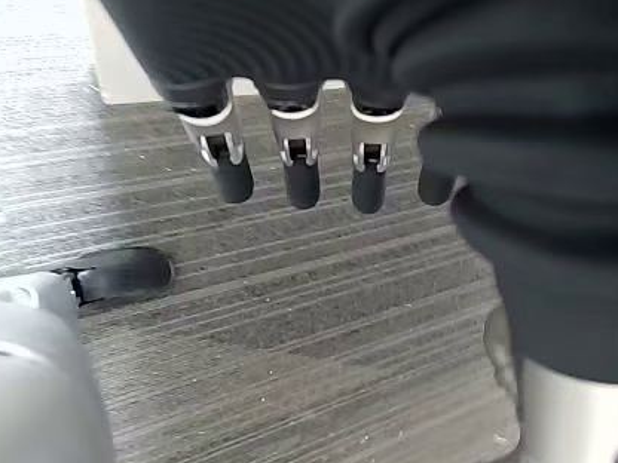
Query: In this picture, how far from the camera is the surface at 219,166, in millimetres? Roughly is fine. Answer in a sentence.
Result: The depth is 175 mm.
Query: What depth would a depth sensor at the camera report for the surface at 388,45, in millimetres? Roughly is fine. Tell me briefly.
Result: 63 mm or so.
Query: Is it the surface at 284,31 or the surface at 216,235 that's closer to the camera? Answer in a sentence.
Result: It looks like the surface at 284,31 is nearer.
